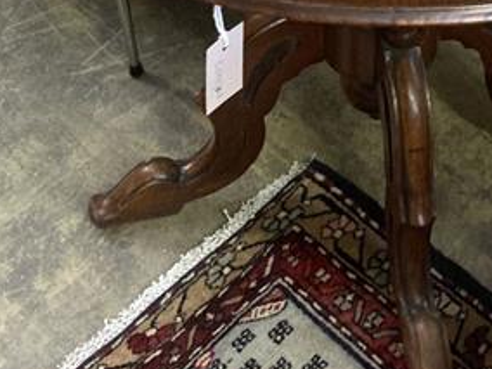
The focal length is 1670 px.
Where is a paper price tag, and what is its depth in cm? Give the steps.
Position in the image: (224, 64)
Edges: (212, 111), (219, 7)
Span in the image = √((219 − 212)² + (111 − 7)²) = 104 px
True span ≈ 10.2 cm
Depth = focal length × true span / span in the image = 1670 × 10.2 / 104 = 163.8 cm
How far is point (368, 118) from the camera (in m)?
2.152
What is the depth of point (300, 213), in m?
2.026
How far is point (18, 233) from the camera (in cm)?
199.9
